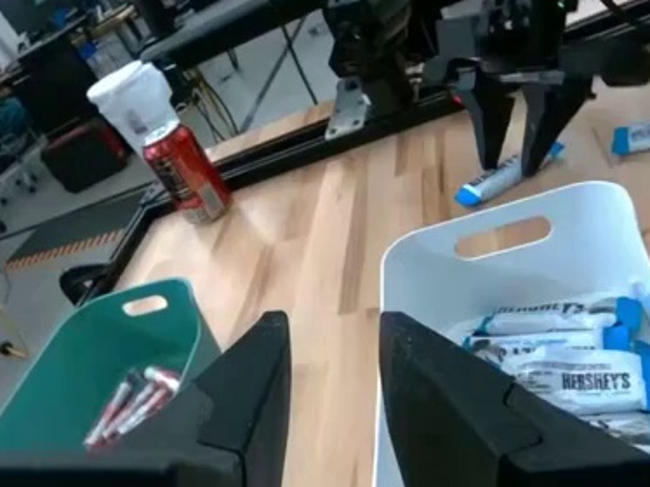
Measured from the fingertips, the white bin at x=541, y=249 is 270 millimetres away.
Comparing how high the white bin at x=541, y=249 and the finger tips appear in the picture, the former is higher.
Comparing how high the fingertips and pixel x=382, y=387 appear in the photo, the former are higher.
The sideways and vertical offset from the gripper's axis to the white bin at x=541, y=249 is 143 millimetres right and 67 millimetres down.
